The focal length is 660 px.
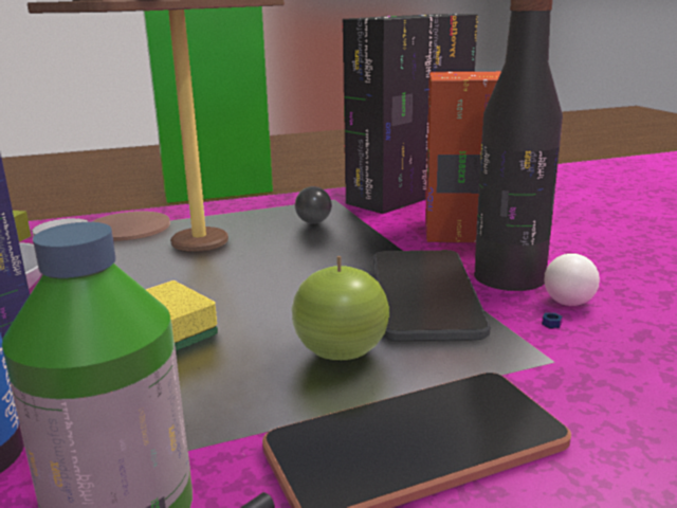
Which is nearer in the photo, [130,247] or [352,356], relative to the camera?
[352,356]

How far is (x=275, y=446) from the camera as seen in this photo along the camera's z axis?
345 millimetres

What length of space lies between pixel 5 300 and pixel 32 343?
16.0cm

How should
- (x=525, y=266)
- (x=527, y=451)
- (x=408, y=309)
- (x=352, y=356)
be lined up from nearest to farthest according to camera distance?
1. (x=527, y=451)
2. (x=352, y=356)
3. (x=408, y=309)
4. (x=525, y=266)

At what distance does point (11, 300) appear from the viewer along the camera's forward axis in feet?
1.30

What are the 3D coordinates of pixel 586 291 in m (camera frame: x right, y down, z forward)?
(0.184, 0.028, 0.490)

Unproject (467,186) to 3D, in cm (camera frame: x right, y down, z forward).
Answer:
(12.1, -6.3, 62.4)

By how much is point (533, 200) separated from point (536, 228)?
0.077 ft

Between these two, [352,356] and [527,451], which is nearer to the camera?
[527,451]

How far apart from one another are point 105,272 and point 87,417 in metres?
0.06

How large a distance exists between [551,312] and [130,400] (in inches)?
12.82

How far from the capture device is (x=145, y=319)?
0.27m

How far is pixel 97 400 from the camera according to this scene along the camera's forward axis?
259 millimetres

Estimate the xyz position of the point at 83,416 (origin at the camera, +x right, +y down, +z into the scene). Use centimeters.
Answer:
(-10.0, 6.4, 25.9)

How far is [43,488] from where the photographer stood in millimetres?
278

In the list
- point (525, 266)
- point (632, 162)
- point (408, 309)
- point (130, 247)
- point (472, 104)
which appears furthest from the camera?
point (632, 162)

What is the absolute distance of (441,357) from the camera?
44.2 cm

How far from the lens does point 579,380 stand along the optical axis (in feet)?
1.35

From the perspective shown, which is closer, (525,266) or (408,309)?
(408,309)

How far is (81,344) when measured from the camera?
254 mm

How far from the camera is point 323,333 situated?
0.41m

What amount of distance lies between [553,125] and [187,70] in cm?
32.2

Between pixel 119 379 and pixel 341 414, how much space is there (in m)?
0.15
